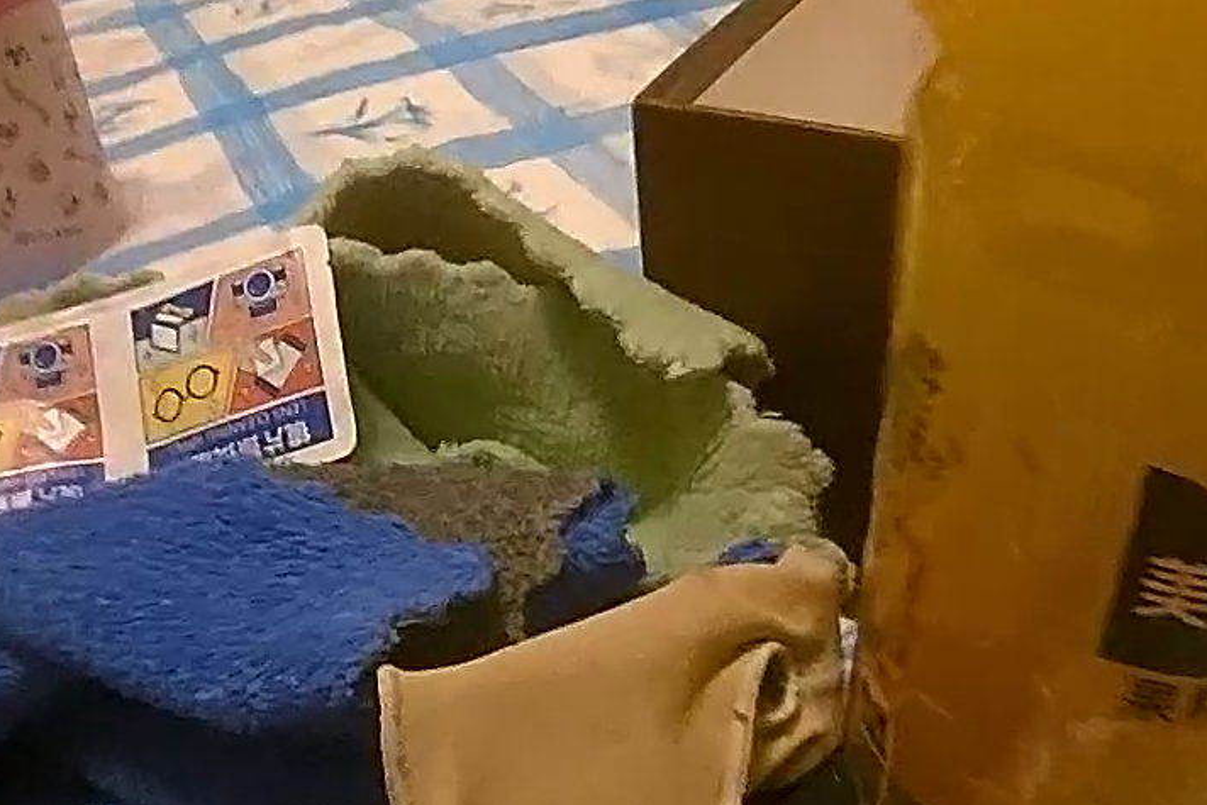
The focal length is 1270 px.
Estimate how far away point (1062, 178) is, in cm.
12.4
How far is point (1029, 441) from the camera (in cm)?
14.1
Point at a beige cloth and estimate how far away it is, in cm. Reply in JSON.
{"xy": [573, 778], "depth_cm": 17.6}
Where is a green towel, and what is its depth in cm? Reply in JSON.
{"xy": [489, 334], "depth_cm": 24.9}
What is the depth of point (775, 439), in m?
0.232
